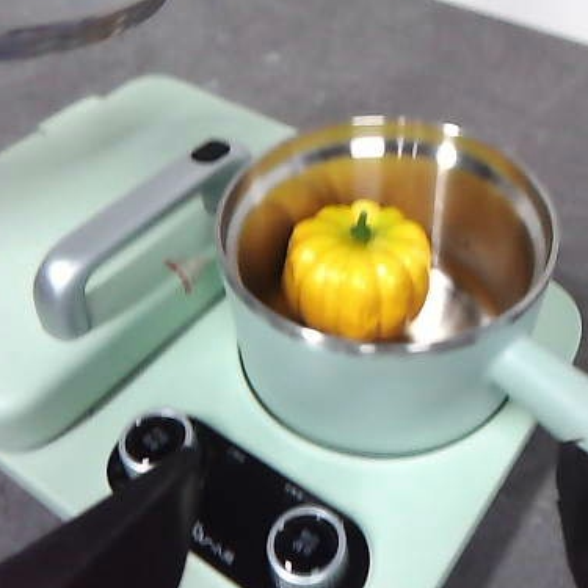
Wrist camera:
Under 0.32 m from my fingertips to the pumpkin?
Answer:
Yes.
